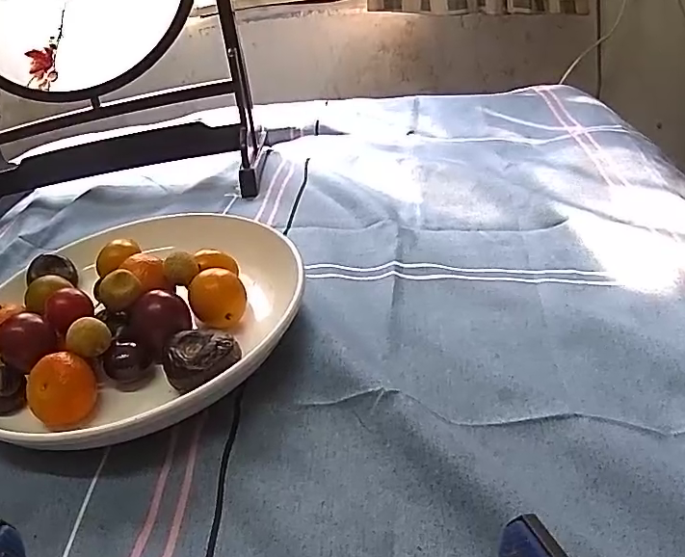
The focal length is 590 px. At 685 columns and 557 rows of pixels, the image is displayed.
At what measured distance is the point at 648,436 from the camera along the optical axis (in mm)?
265

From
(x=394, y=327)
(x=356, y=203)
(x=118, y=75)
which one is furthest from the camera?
(x=118, y=75)

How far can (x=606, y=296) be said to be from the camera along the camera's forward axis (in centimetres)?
37.6

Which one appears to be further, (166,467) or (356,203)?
(356,203)

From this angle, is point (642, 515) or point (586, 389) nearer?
point (642, 515)

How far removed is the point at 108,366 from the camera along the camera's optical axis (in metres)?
0.329

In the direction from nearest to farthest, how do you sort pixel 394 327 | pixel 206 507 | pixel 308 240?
pixel 206 507
pixel 394 327
pixel 308 240

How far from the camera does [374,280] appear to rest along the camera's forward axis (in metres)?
0.427

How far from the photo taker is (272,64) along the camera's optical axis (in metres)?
1.286

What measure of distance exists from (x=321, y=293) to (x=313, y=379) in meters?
0.099

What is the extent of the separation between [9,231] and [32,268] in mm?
226

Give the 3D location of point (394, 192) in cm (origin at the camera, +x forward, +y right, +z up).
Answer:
(56.4, 5.0, 8.3)

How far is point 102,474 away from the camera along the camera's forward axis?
0.286 meters

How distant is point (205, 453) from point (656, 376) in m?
0.255

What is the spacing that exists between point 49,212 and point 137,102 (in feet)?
0.537

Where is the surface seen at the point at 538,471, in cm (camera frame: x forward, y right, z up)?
(25.5, 9.3, -8.6)

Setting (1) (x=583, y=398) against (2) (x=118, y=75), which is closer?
(1) (x=583, y=398)

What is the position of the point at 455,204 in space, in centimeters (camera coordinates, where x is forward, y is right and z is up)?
(52.3, 10.1, 6.7)

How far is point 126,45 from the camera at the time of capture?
601 millimetres

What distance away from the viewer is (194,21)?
1235 millimetres

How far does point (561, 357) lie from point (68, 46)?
59.2 centimetres

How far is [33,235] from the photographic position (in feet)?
1.848

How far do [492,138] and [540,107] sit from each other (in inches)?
5.77
